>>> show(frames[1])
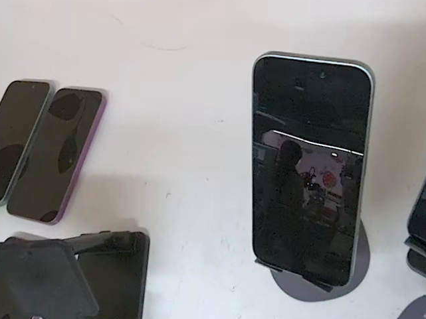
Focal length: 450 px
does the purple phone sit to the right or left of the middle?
left
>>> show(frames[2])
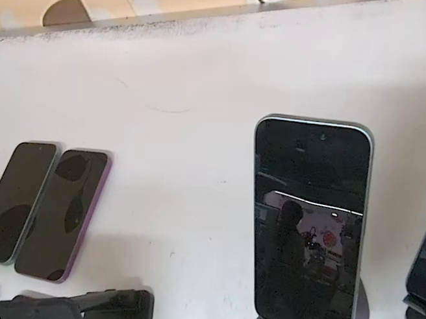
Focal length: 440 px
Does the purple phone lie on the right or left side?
left
